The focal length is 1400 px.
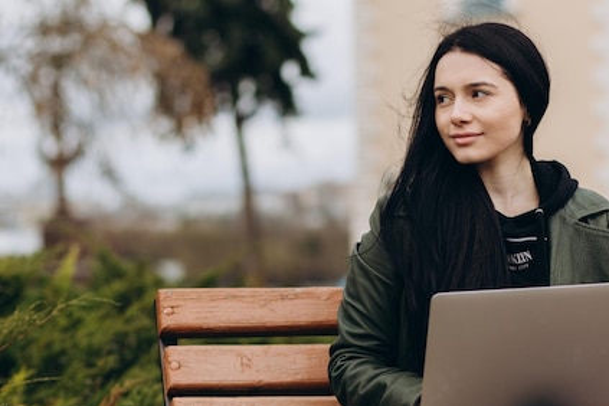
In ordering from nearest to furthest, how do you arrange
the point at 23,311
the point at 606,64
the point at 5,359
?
the point at 23,311
the point at 5,359
the point at 606,64

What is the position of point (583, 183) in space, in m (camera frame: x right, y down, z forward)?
(3.76, -0.26, 18.82)

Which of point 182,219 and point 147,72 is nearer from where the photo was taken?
point 147,72

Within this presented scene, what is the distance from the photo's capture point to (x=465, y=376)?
9.34ft

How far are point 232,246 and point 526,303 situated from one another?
2577 cm

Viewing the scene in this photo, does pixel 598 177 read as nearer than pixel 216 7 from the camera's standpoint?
Yes

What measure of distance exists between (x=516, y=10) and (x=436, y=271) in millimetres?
16498

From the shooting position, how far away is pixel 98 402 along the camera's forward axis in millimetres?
4516

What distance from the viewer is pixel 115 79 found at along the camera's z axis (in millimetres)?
13590

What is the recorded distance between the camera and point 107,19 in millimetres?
13447

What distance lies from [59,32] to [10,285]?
791cm

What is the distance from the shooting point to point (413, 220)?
3264 millimetres

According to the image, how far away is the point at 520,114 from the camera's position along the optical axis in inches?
129

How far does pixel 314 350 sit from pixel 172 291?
389 millimetres

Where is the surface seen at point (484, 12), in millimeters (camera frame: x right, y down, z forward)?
(518, -549, 4014)

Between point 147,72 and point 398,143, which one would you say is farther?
point 147,72

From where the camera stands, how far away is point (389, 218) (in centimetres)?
328

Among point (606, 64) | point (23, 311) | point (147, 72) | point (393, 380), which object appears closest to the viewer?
point (393, 380)

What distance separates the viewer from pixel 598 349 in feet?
9.63

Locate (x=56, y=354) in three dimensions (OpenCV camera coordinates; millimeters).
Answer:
(-846, 519, 4809)

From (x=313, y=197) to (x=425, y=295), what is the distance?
25.4m

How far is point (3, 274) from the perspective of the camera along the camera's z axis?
5453 mm

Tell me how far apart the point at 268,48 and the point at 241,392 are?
904 inches
